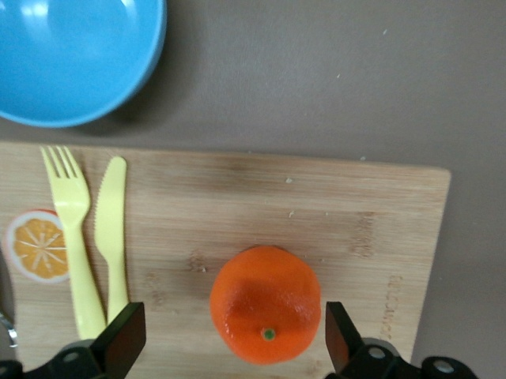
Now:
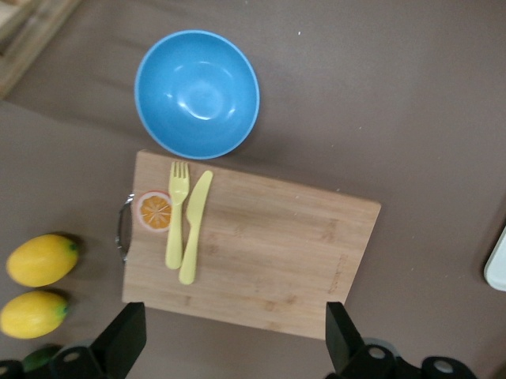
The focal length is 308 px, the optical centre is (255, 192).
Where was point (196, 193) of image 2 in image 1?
[104, 203]
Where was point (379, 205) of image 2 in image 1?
[446, 173]
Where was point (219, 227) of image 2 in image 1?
[159, 259]
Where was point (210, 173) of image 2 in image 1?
[121, 161]
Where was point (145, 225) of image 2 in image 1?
[29, 274]
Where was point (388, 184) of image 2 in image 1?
[456, 132]
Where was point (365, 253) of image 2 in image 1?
[432, 267]
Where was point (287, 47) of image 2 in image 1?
out of view
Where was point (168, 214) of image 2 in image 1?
[63, 248]
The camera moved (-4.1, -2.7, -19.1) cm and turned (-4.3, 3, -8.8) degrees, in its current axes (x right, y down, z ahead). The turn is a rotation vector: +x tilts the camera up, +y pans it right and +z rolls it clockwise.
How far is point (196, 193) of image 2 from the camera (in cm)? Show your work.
Match in image 1: (104, 203)
Lens distortion: small
Corrected for the turn = (104, 203) rotated by (4.3, -3, 8.8) degrees = (85, 155)
Shift in x = 85 - 196 = -111 px
Pixels from centre = 85 - 255 = -170 px
Depth = (focal length * move right - pixels from centre * move ahead) / shift = (308 * (-4.1) - (-170) * (-19.1)) / (-111) = (-1262.8 - 3247) / (-111) = -4509.8 / (-111) = 40.6 cm
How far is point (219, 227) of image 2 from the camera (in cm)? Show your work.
Match in image 1: (159, 259)
Lens distortion: small
Corrected for the turn = (159, 259) rotated by (4.3, -3, 8.8) degrees = (135, 220)
Shift in x = 135 - 219 = -84 px
Pixels from centre = 135 - 255 = -120 px
Depth = (focal length * move right - pixels from centre * move ahead) / shift = (308 * (-4.1) - (-120) * (-19.1)) / (-84) = (-1262.8 - 2292) / (-84) = -3554.8 / (-84) = 42.3 cm
